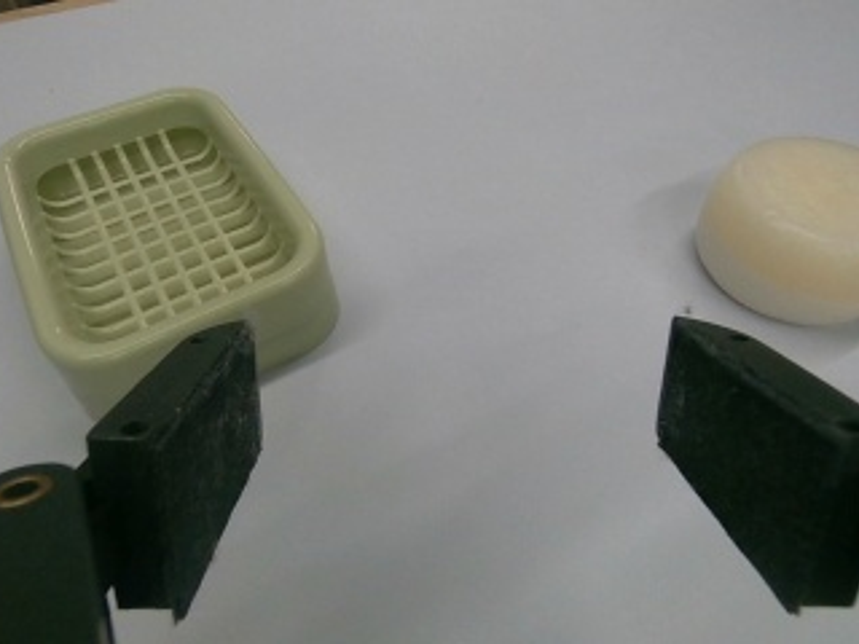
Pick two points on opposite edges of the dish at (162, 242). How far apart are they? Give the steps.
True size ~ 8.5 cm
Edges: (22, 286), (302, 204)
Apparent size = sqrt((302 - 22)**2 + (286 - 204)**2) = 292 px
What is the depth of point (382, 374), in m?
0.18
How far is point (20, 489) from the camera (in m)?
0.07
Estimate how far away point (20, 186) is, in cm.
19.9
